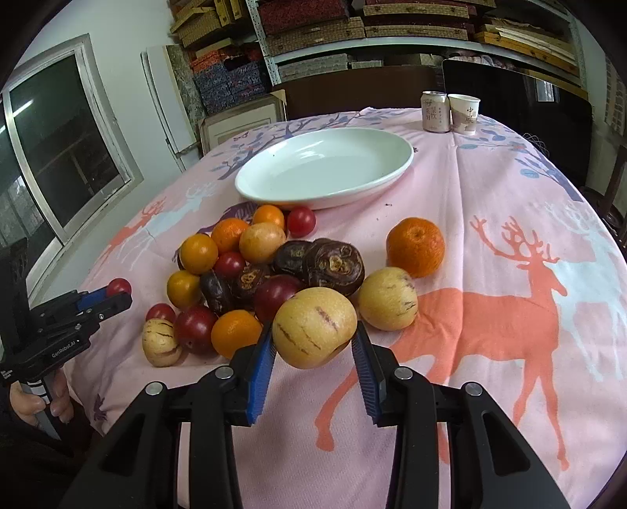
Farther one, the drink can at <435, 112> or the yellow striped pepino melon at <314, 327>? the drink can
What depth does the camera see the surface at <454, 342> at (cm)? 13.2 centimetres
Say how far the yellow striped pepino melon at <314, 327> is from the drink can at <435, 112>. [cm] 51.5 centimetres
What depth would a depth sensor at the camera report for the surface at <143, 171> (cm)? 108.4 centimetres
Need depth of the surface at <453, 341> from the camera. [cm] 13.3 centimetres
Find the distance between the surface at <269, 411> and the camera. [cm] 12.7 centimetres
